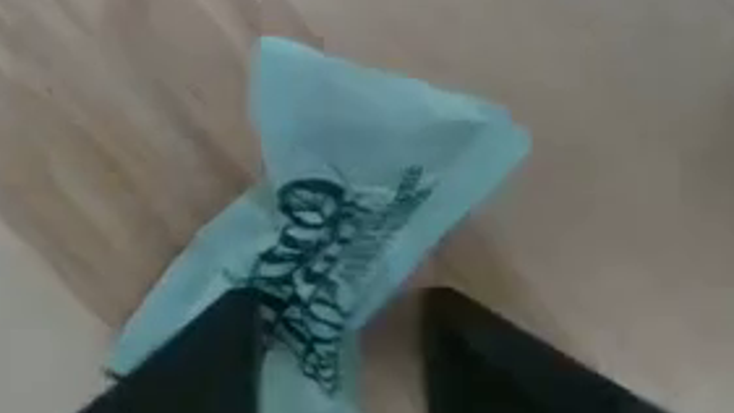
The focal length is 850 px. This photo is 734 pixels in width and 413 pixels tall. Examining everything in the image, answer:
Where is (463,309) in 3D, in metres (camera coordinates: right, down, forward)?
(0.011, 0.012, 0.099)

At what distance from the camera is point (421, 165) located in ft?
0.318

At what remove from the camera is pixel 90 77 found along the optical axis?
3.97 inches

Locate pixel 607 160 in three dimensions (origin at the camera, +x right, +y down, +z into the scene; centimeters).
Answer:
(2.8, -0.6, 10.4)

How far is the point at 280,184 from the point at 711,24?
0.052 metres

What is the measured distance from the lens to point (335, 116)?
0.316 feet

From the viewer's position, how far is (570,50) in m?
0.101

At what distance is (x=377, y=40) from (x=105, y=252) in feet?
0.143

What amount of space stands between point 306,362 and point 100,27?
0.047 m

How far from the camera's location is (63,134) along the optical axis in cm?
10.3

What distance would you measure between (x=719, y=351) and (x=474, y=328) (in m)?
0.036

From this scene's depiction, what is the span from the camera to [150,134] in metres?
0.103

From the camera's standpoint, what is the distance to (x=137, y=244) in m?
0.106

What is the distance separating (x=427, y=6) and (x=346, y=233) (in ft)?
0.092

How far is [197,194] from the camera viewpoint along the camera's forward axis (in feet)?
0.343

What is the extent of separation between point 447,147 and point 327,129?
14mm

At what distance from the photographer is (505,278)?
0.352 ft

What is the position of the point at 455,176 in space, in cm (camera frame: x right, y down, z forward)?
(1.0, -0.4, 9.9)
